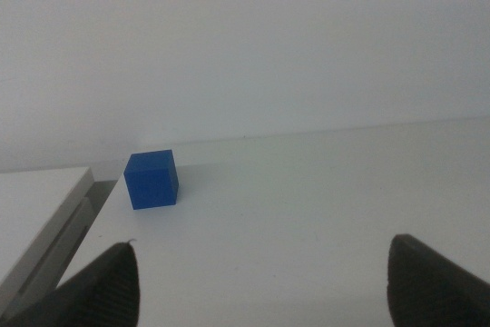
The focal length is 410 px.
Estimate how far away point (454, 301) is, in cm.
8.5
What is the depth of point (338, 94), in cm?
61.1
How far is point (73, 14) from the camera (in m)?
0.56
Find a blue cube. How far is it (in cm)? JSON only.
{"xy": [150, 171], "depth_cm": 46.3}
